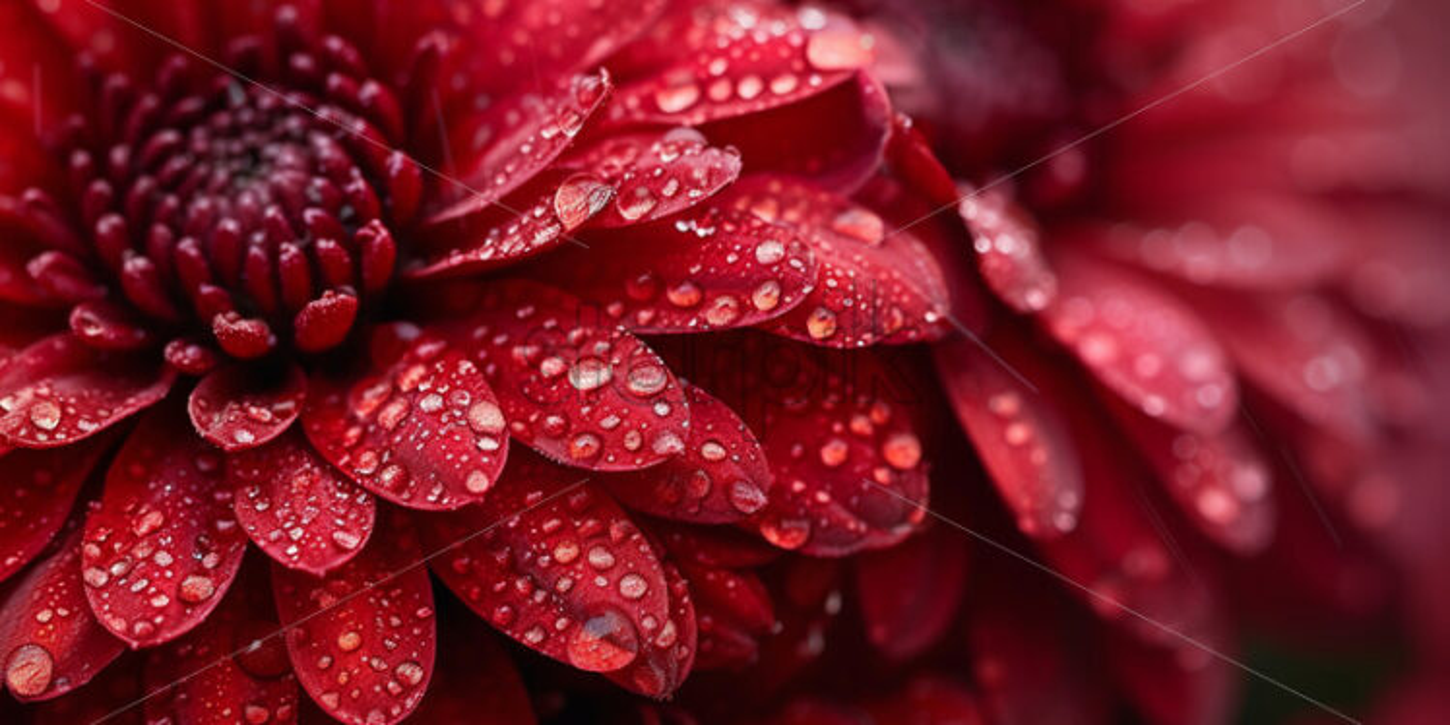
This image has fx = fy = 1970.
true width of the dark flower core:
2.2 cm.
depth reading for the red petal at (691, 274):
10.2 cm.
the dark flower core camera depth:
11.3 cm.
